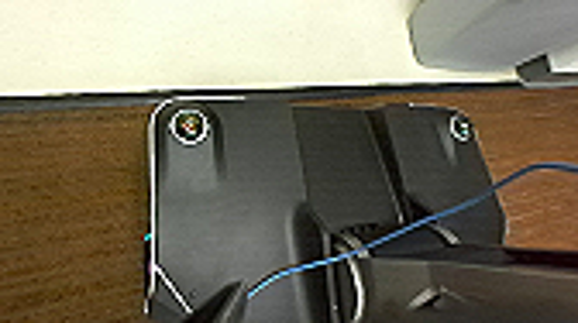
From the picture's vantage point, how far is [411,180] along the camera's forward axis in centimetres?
56.3

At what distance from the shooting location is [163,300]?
391 millimetres

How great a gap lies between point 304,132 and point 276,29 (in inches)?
17.75

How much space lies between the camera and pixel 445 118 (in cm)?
64.4

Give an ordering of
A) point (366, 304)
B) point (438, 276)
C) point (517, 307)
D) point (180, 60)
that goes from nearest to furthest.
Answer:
point (517, 307)
point (438, 276)
point (366, 304)
point (180, 60)

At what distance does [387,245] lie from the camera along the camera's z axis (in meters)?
0.434

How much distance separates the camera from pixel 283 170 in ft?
1.601

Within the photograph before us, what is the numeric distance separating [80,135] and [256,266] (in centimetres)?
48.6

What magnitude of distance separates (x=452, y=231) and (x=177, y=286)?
46.3 centimetres

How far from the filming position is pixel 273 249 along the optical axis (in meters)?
0.438

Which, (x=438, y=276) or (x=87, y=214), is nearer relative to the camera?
(x=438, y=276)

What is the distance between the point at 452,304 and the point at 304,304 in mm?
196

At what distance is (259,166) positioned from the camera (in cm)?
47.9

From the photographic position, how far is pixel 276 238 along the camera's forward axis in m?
0.445

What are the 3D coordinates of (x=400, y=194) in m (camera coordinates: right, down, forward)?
(0.200, 0.059, 0.559)

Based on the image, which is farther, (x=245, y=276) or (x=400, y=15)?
(x=400, y=15)

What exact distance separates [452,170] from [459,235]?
4.99 inches

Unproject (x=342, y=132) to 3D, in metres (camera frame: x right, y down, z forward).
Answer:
(0.102, -0.056, 0.598)

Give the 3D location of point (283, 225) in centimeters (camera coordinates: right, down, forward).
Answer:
(-0.7, 9.3, 45.6)

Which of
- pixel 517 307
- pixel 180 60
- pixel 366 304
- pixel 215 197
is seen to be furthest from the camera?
pixel 180 60

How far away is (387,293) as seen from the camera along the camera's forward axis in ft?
1.172

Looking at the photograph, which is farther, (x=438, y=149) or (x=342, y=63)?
(x=342, y=63)

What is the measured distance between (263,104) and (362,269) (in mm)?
293
